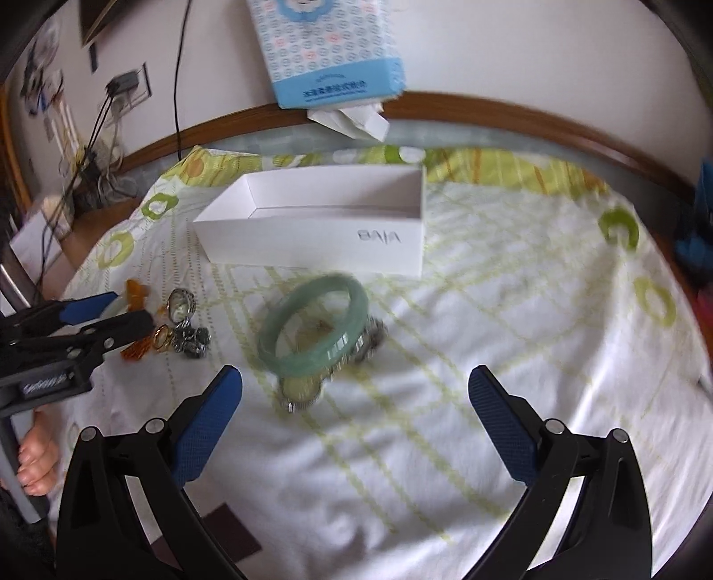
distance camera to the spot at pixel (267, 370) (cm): 14.8
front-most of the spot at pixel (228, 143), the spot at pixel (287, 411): spot at pixel (287, 411)
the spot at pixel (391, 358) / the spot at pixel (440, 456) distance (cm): 6.0
